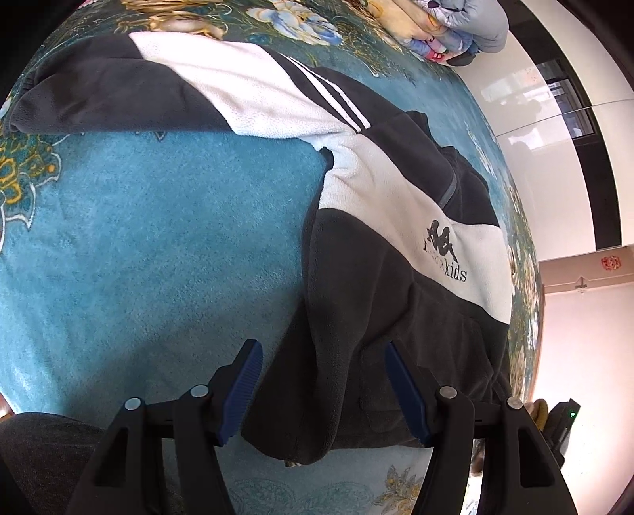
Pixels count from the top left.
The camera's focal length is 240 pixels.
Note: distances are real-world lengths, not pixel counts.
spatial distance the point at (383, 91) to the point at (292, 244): 344 mm.
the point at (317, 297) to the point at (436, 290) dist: 170 mm.
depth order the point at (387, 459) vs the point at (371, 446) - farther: The point at (387, 459).
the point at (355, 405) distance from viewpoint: 167 mm.
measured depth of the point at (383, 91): 313 mm.
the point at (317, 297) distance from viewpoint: 161 mm.
